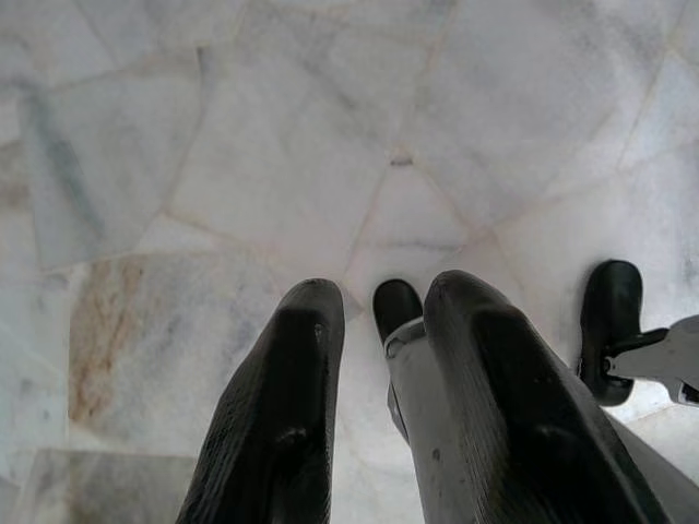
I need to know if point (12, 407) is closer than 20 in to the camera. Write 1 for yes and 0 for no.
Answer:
0
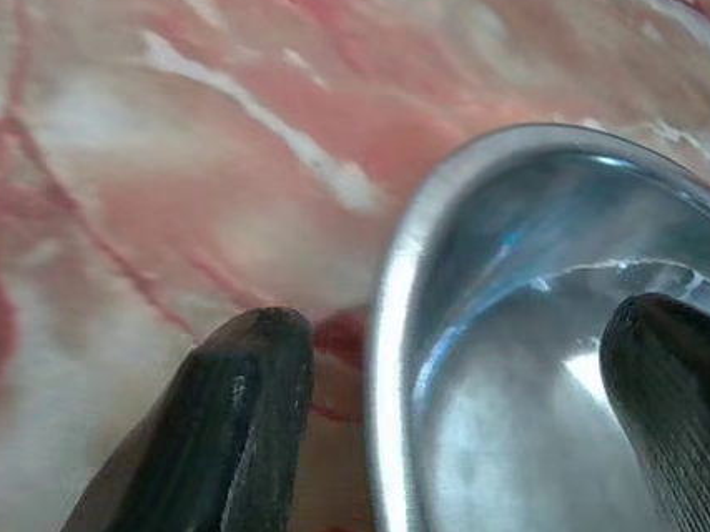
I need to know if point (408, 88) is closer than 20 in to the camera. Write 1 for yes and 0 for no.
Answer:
1
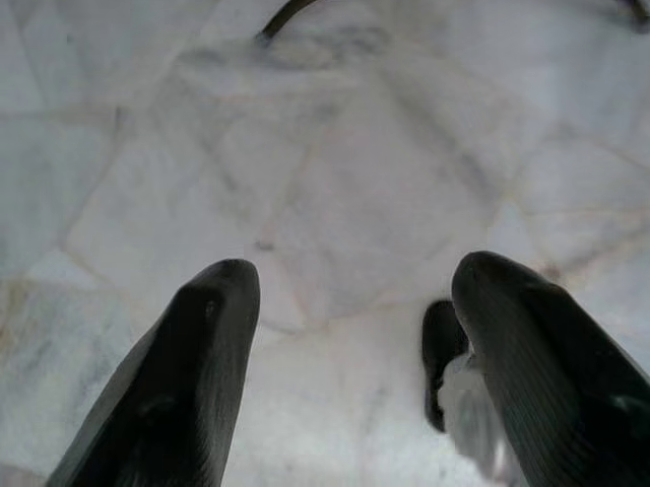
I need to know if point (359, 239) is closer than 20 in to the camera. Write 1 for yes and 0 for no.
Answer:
0
